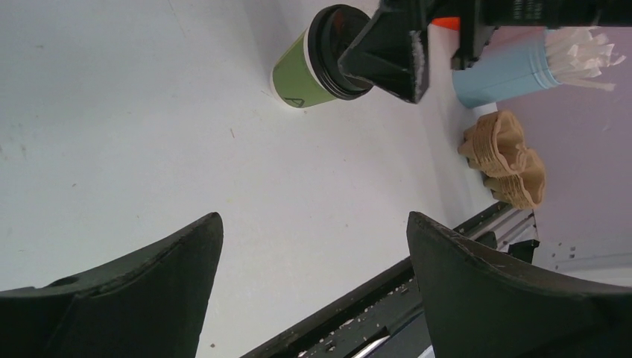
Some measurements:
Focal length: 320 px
Sideways move to line up with the cup @ column 308, row 81, please. [metres]
Answer:
Close to 0.007 metres to the left.
What's the approach-axis offset to the cup @ column 308, row 81 from the fingertips? [metres]
Answer:
Looks like 0.192 metres.
